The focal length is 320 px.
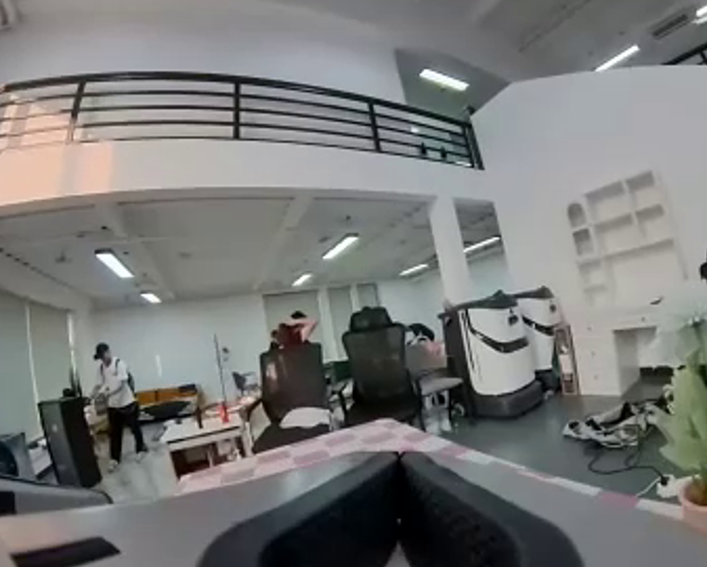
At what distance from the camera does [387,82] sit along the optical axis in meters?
3.968

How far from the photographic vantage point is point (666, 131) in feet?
6.021

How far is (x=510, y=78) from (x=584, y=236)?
390.7 cm

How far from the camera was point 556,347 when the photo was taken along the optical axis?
2.564m

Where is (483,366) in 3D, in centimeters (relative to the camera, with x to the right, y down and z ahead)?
(108.1, 69.8, 246.3)

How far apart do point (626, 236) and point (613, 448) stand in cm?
195.0

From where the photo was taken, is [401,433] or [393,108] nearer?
[401,433]

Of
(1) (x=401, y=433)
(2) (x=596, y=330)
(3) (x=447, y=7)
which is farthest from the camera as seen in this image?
(3) (x=447, y=7)

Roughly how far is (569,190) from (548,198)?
0.261 metres

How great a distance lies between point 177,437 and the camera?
6.784ft

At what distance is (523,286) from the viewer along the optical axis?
334.3 centimetres

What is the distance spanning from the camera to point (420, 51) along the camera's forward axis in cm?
417.8

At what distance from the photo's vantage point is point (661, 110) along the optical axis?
1.832 metres

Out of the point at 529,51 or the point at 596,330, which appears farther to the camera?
the point at 529,51

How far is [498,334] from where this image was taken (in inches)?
96.53

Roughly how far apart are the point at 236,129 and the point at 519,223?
3.187 meters

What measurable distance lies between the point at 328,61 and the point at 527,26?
13.604 ft

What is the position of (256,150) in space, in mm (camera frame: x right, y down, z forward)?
(-880, -1189, 2747)

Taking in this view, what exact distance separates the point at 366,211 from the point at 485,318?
236.5cm

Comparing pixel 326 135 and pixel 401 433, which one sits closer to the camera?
pixel 401 433

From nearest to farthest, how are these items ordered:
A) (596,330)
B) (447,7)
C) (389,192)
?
(596,330) → (389,192) → (447,7)

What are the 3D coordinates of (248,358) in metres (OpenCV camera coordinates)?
(-2.357, 1.632, 6.916)

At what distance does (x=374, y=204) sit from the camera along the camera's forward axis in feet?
13.415
